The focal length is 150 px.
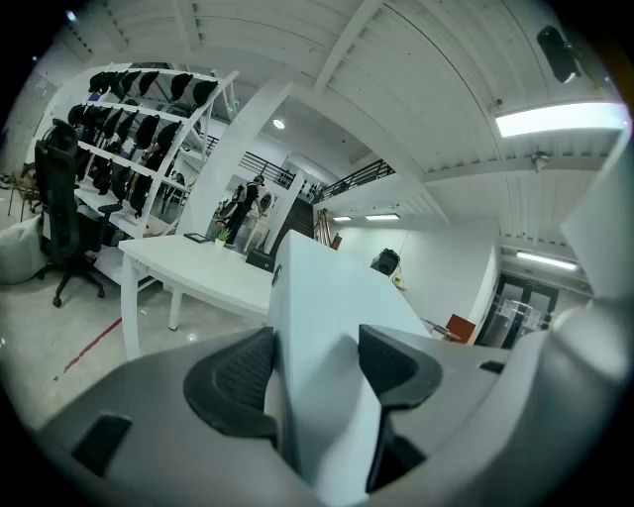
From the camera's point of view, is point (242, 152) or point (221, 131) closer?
point (242, 152)

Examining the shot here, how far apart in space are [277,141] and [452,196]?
7.601 m

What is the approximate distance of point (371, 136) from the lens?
1.692m

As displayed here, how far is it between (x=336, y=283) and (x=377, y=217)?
420.8 cm

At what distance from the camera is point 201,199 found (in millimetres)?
1187

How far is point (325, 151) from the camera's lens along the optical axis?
6719 mm

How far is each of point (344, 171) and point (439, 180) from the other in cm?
633.8

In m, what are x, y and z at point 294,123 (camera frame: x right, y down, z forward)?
(-1.009, -5.934, 5.454)

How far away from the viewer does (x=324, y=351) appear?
0.092 m

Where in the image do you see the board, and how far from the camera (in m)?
(327, 297), 0.122 m

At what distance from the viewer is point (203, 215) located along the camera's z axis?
1.288 m

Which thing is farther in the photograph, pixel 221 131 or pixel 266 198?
pixel 221 131

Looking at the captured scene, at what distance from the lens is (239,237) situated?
12.284ft

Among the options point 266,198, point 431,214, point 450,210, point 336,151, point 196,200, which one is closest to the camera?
point 196,200

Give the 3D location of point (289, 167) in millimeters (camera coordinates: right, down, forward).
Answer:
(-1405, -4458, 7019)

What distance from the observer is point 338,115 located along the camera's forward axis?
5.058 ft

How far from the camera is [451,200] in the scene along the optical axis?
221.9 cm

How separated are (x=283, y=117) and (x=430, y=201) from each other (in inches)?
270.00
